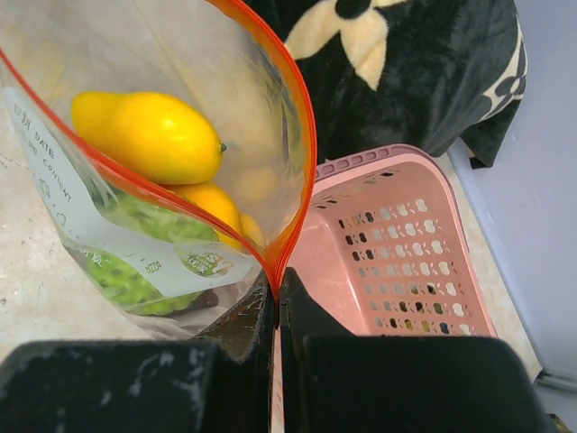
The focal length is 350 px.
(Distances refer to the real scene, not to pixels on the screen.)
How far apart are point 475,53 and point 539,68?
20.2 centimetres

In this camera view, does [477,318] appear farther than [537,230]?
No

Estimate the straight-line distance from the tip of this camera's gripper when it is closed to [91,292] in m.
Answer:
0.253

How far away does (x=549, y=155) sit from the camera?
523 millimetres

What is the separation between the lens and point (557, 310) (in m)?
0.616

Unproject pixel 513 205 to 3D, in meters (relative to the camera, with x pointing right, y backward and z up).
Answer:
(0.382, -0.593, 0.024)

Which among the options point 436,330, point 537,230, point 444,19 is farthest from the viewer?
point 537,230

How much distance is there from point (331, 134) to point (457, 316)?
0.730 ft

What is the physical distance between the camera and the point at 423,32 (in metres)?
0.337

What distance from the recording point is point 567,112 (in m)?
0.483

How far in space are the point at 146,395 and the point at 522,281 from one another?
0.759 meters

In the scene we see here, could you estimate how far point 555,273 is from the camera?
591 millimetres

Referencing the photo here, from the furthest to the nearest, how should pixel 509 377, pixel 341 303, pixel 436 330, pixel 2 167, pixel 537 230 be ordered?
pixel 537 230, pixel 341 303, pixel 436 330, pixel 2 167, pixel 509 377

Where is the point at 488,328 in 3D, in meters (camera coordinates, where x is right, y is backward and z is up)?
(0.187, -0.327, -0.102)

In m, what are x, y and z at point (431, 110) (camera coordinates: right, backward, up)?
(0.145, -0.356, 0.111)

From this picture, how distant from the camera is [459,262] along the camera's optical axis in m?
0.329

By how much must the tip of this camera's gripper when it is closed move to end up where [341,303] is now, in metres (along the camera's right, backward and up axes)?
(0.071, -0.300, -0.087)

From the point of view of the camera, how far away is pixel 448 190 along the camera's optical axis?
317 mm

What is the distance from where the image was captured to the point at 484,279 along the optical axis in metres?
0.605

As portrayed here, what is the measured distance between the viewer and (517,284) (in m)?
0.645

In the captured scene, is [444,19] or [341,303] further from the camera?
[341,303]

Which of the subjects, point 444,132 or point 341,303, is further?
point 341,303

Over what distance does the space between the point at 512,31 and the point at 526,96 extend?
0.155 m

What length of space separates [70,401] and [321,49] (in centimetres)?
37.5

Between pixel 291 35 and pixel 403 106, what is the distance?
0.136 metres

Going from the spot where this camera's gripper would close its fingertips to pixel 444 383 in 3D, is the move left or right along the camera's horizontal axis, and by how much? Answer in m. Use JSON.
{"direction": "right", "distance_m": 0.018}

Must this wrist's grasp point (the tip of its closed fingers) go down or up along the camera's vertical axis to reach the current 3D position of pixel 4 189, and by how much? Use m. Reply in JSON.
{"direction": "up", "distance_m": 0.046}
